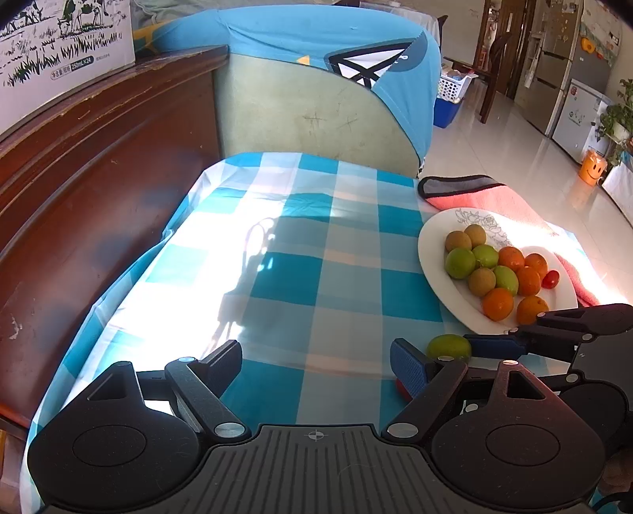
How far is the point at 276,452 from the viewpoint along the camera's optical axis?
0.174ft

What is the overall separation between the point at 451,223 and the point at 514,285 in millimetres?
109

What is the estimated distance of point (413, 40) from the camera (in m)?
0.27

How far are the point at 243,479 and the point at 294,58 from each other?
1.373 feet

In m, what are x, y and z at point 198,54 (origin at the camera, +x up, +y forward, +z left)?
(0.247, 0.246, 0.135)

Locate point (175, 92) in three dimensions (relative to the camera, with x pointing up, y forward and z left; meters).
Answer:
(0.198, 0.251, 0.156)

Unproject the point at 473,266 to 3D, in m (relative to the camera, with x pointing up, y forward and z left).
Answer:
(0.006, 0.254, -0.149)

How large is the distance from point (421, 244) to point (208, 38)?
398 millimetres

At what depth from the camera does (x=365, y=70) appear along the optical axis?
1.026 ft

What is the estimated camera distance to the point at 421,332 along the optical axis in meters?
0.23

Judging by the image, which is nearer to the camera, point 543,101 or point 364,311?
point 364,311

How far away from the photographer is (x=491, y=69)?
1.55 metres

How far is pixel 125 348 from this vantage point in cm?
20.3

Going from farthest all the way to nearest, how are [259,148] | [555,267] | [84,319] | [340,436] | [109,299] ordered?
[259,148], [555,267], [109,299], [84,319], [340,436]

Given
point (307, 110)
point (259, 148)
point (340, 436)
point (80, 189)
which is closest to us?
point (340, 436)

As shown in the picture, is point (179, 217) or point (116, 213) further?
point (179, 217)

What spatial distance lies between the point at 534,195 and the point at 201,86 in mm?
1475

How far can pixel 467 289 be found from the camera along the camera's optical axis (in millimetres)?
256

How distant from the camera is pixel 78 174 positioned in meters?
0.16

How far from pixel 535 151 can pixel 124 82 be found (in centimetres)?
242.8

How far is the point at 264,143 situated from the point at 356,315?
12.36 inches

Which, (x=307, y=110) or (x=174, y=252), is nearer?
(x=174, y=252)

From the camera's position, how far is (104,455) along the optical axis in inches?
1.64
